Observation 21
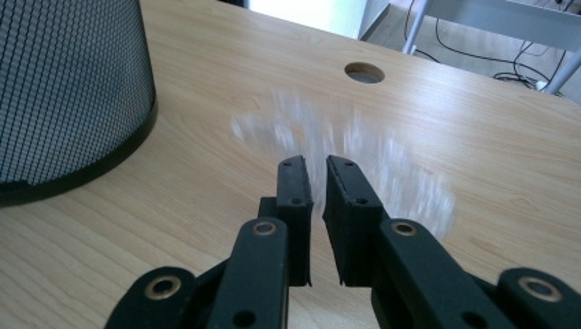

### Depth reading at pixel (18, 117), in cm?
16.9 cm

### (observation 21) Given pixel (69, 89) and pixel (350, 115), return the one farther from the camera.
Pixel (350, 115)

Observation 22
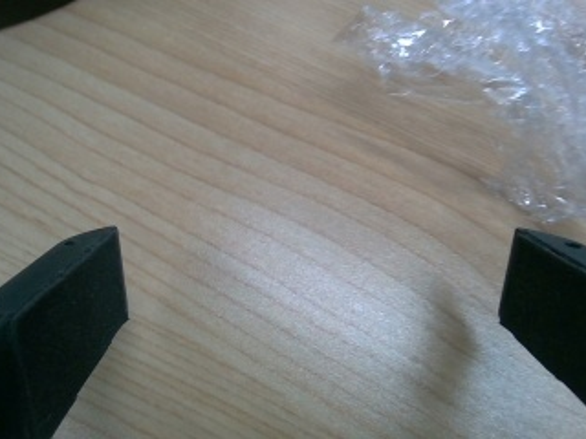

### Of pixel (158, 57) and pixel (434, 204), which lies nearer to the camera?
Pixel (434, 204)

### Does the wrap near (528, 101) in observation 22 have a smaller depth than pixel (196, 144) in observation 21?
Yes

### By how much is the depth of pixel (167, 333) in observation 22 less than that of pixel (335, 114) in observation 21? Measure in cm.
18.9 cm

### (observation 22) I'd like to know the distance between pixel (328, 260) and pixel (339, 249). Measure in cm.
0.5 cm

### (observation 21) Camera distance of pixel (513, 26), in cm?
130.9 cm

